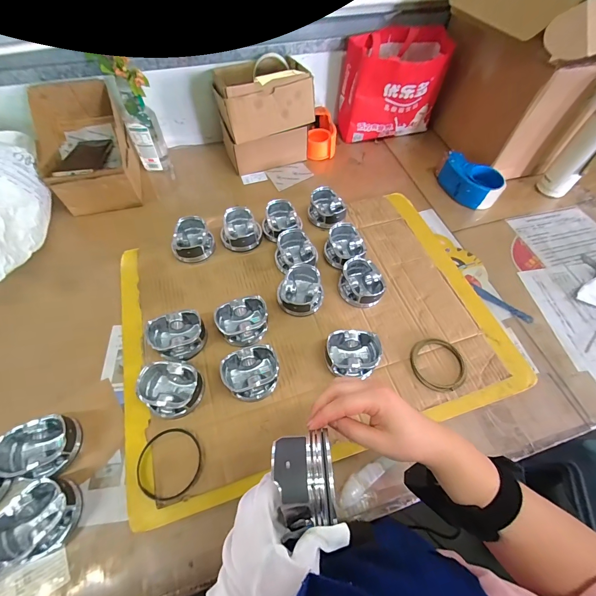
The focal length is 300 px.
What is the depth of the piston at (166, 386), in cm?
45.8
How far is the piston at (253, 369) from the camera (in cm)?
47.3
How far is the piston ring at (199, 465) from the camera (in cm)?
42.5
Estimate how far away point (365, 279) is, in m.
0.54
